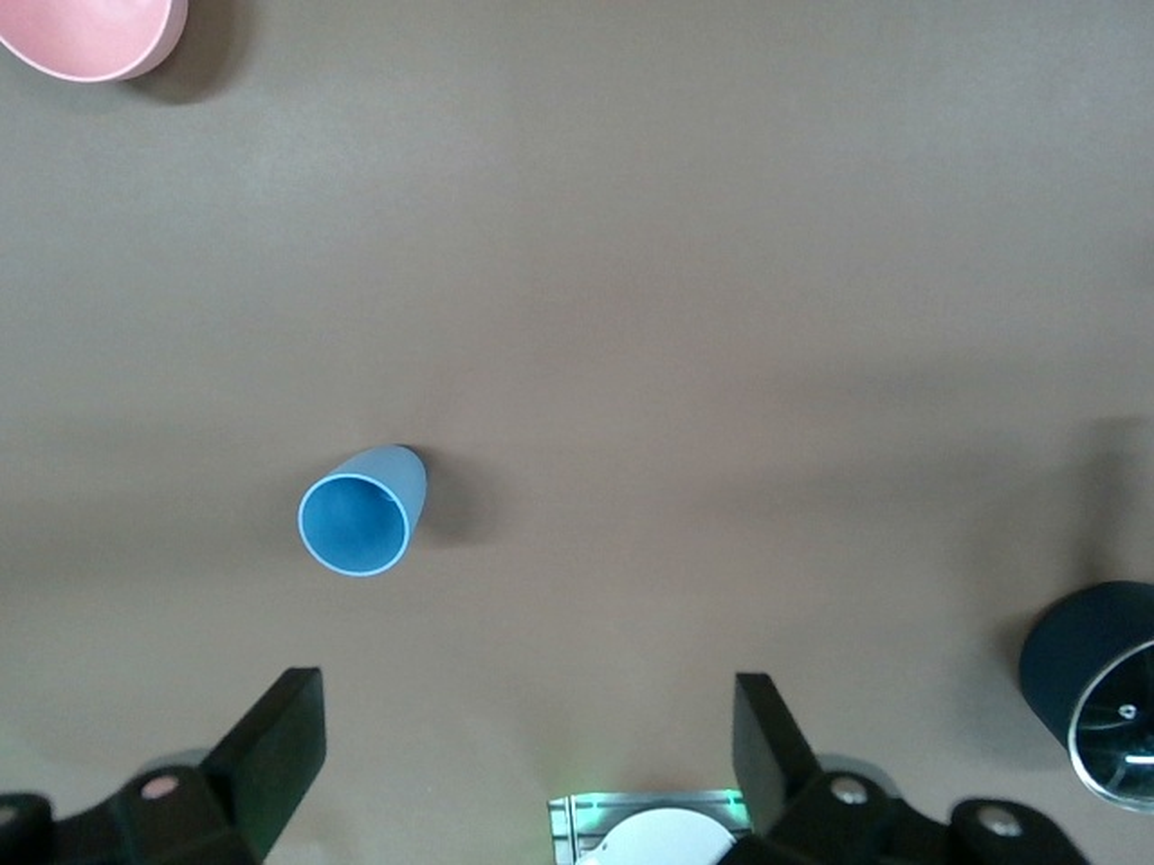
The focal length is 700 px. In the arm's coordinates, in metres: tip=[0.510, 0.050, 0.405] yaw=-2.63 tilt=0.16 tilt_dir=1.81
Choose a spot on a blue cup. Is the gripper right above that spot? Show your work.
Blue cup: pixel (357, 514)
Spot straight below the gripper: (584, 376)
Gap right in the picture ≈ -0.179 m
Gap up in the picture ≈ -0.104 m
Picture right, in the arm's axes = (cos(yaw), sin(yaw)) = (cos(-2.63), sin(-2.63)) = (-0.872, -0.490)
Picture up, in the arm's axes = (-sin(yaw), cos(yaw)) = (0.490, -0.872)
Move = gap right × picture right + gap up × picture up = -0.179 × (-0.872, -0.490) + (-0.104) × (0.490, -0.872) = (0.105, 0.178) m
New position = tip + move = (0.510, 0.050) + (0.105, 0.178) = (0.615, 0.228) m
Length of the move = √(0.105² + 0.178²) = 0.207 m
Lined up (within 0.02 m)? 0.207 ≥ 0.02, so no
